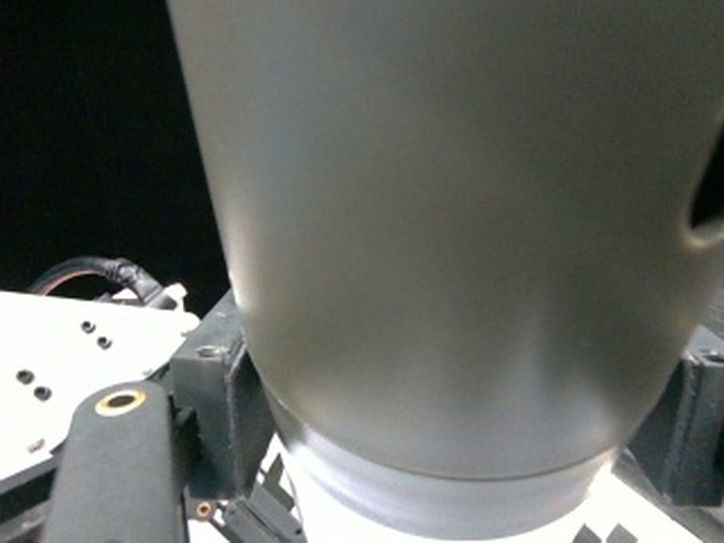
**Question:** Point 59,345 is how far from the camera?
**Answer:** Roughly 159 millimeters from the viewpoint.

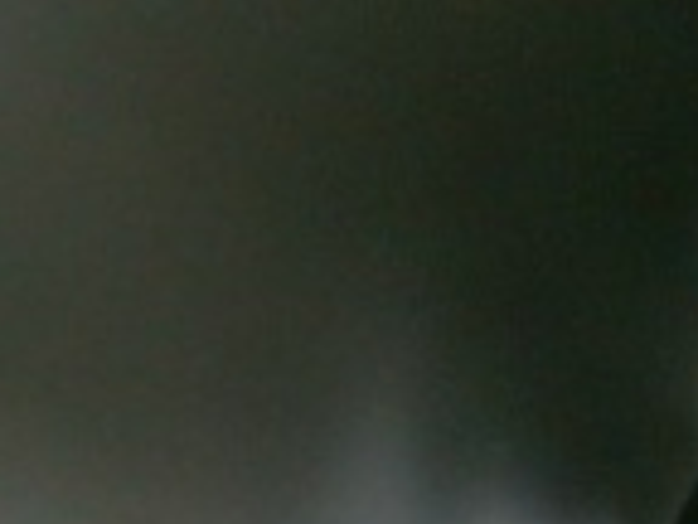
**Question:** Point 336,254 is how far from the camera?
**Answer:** Roughly 44 millimeters from the viewpoint.

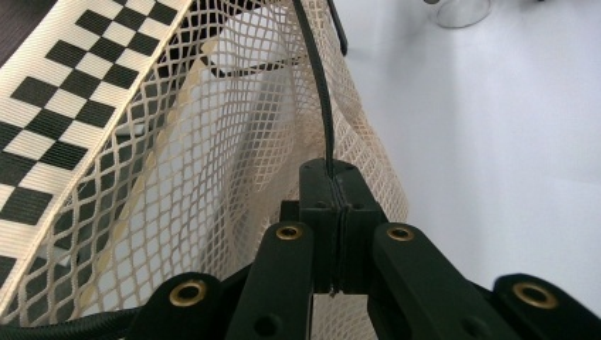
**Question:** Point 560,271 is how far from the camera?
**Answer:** Roughly 186 millimeters from the viewpoint.

